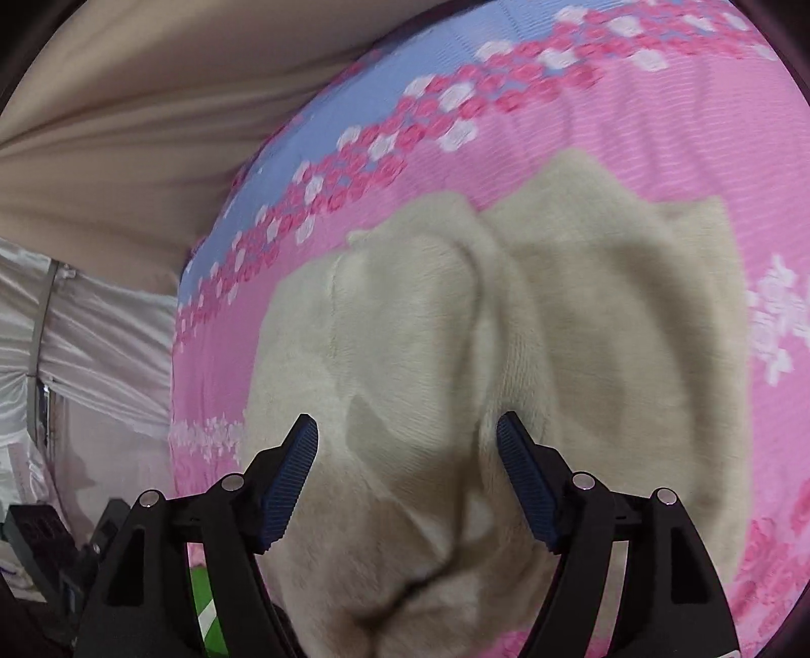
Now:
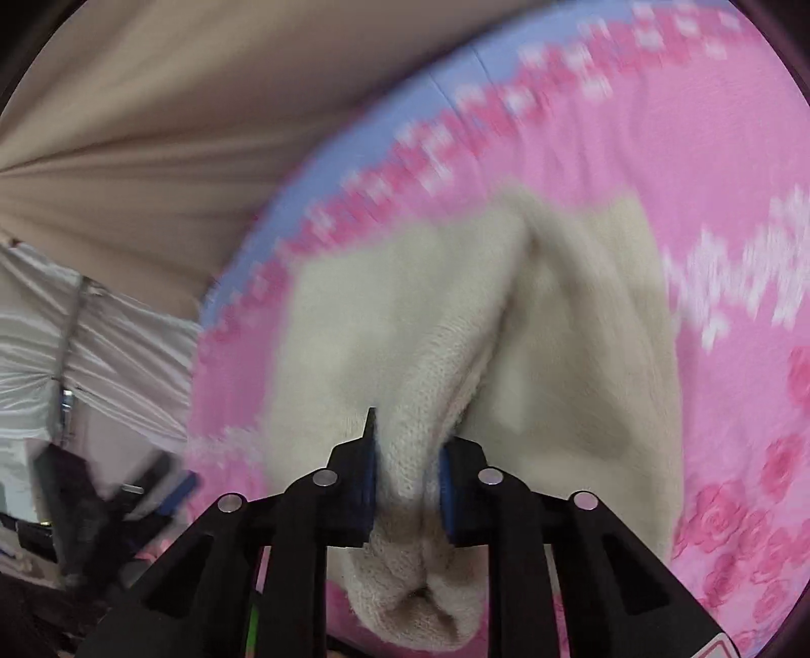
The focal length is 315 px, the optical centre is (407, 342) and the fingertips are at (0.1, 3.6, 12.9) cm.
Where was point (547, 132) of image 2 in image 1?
[599, 100]
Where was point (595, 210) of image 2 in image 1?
[671, 203]
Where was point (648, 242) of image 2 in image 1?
[733, 253]
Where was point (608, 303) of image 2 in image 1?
[697, 315]
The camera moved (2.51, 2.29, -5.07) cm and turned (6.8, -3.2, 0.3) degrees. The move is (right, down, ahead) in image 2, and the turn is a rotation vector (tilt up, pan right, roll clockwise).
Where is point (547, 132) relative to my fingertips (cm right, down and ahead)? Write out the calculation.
In image 1: (599, 100)
Lens distortion: too large to triangulate
Depth ≈ 20.2 cm
Right of the camera ≈ 11.8 cm
Down from the camera ≈ -17.6 cm
From the fingertips = (right, down, depth) - fingertips = (11.8, -17.6, 20.2) - (0.1, 3.6, 12.9) = (11.7, -21.2, 7.3) cm
Between the fingers? no
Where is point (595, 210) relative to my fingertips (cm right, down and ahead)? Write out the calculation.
In image 1: (671, 203)
Lens distortion: too large to triangulate
Depth ≈ 16.1 cm
Right of the camera ≈ 12.0 cm
Down from the camera ≈ -8.4 cm
From the fingertips = (right, down, depth) - fingertips = (12.0, -8.4, 16.1) - (0.1, 3.6, 12.9) = (11.9, -12.0, 3.2) cm
Between the fingers? no
